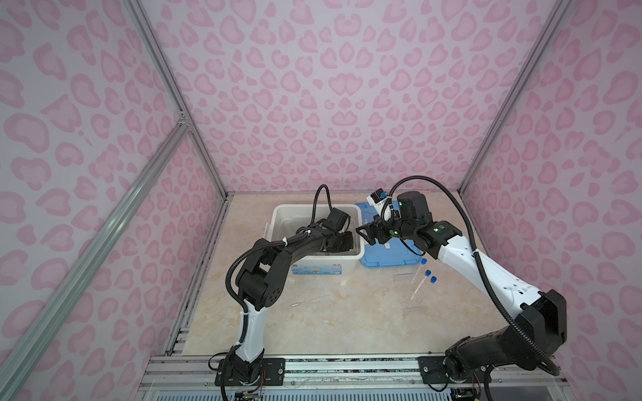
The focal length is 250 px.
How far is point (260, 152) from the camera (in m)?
1.097
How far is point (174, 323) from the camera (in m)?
0.889
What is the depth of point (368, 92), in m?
0.911
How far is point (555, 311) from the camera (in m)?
0.418
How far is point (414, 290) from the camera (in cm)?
89.9
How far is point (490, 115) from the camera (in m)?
0.965
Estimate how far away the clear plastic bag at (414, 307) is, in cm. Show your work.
Real span ~ 9.8 cm
Edge pixels: (400, 307), (428, 307)
Span in the image = 428 - 400 = 28 px
Distance from the camera = focal length * real span / span in the image = 250 * 9.8 / 28 = 87.5 cm
